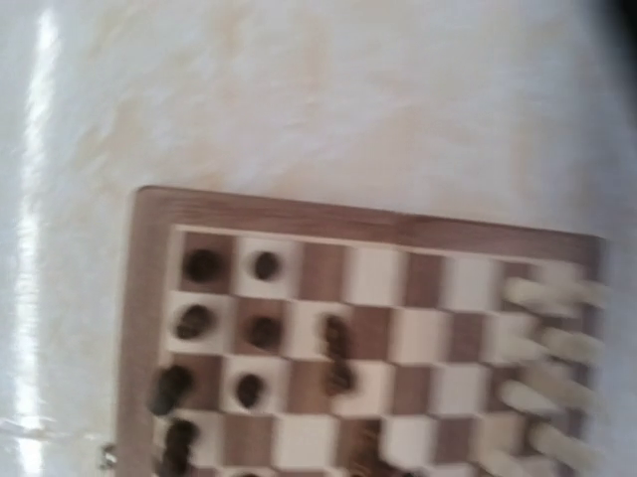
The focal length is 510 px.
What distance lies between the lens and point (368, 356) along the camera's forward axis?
26.9cm

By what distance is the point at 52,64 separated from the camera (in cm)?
26.3

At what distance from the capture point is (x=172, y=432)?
235 mm

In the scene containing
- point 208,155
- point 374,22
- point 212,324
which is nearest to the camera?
point 212,324

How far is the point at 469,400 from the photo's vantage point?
280mm

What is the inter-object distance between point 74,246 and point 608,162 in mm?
357

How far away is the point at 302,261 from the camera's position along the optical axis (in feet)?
0.86

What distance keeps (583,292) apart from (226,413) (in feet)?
0.69

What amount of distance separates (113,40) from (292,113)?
11.2cm

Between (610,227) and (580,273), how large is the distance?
64 mm

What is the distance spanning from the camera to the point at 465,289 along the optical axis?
281mm

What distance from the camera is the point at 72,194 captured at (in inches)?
10.41

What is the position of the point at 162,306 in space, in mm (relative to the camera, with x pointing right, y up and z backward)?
(-76, -34, -249)

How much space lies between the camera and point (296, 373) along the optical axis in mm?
261

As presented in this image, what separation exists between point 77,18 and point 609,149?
0.36 m

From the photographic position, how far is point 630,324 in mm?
336

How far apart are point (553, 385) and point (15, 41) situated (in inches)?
14.84

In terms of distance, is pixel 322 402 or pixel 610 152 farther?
pixel 610 152

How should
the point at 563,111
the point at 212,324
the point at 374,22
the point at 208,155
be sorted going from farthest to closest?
the point at 563,111 → the point at 374,22 → the point at 208,155 → the point at 212,324

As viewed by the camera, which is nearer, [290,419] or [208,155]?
[290,419]

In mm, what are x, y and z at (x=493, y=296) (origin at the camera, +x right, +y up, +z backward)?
(104, -34, -285)

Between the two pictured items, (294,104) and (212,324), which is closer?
(212,324)

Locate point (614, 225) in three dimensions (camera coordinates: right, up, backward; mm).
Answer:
(217, 10, -334)
